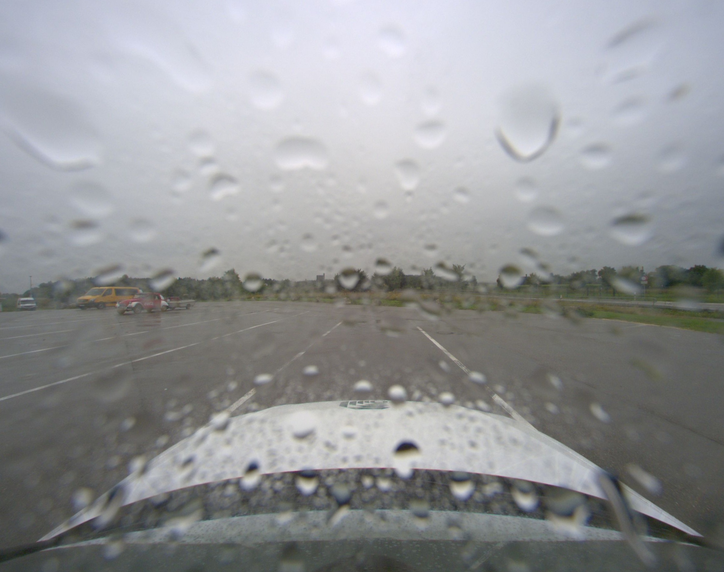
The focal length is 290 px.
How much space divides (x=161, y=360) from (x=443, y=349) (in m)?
6.63

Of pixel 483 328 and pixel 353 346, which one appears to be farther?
pixel 483 328

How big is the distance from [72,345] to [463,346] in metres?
11.3

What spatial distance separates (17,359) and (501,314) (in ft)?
60.8

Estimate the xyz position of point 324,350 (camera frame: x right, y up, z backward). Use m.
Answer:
(-0.96, -1.64, -7.56)

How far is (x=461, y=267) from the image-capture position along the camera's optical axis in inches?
2871

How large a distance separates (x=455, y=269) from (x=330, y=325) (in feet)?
210

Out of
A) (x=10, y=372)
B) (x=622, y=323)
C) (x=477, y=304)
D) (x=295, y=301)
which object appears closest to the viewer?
(x=10, y=372)

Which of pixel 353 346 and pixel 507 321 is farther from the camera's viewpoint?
pixel 507 321

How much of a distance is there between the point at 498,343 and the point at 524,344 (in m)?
0.62

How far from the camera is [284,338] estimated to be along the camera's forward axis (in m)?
9.70

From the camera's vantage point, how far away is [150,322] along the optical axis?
21644mm

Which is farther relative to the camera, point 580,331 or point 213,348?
point 580,331

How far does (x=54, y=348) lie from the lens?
26.6ft

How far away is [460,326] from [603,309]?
9.96 meters

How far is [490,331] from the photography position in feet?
34.4

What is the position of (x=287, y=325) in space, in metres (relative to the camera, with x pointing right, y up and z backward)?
(-3.44, -1.81, -13.56)

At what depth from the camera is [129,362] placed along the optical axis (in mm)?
6354

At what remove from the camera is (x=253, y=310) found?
82.1 ft

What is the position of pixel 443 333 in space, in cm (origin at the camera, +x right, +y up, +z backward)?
(288, -166, -1048)

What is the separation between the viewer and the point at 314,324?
1386 cm

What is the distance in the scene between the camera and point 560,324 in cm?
1181

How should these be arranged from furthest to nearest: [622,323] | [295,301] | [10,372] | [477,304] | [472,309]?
[295,301] > [477,304] > [472,309] > [622,323] > [10,372]
